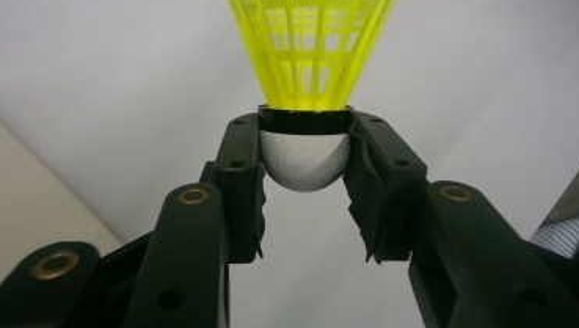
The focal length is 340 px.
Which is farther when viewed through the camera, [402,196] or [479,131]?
[479,131]

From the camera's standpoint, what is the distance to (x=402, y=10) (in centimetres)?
25.4

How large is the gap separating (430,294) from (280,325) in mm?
170

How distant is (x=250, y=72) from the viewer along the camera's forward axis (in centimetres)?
24.2

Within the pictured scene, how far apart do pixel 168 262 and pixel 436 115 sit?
0.231 metres

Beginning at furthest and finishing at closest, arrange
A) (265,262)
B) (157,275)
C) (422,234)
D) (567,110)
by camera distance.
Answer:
(567,110) > (265,262) > (422,234) > (157,275)

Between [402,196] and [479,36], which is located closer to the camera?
[402,196]

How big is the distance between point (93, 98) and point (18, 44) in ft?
0.230

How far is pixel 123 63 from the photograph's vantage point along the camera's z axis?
0.239m

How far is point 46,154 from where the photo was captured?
0.228 m

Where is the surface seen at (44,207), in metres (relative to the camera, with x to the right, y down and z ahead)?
(-0.158, 0.028, 0.214)

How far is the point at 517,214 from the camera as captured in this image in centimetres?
23.9

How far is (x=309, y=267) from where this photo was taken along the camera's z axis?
22.8cm

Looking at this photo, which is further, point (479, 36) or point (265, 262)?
point (479, 36)

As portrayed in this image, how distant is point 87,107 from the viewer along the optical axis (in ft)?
0.766

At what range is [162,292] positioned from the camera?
2.09 inches

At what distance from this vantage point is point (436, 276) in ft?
0.250

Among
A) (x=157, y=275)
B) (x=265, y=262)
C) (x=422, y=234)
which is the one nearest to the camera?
(x=157, y=275)

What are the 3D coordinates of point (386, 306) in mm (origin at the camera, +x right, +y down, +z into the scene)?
(64, 94, 228)

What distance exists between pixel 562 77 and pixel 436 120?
0.102m

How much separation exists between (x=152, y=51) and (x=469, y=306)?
24.8 centimetres

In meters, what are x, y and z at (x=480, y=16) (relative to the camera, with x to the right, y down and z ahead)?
(0.145, -0.112, 0.257)

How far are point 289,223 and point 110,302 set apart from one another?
6.76 inches
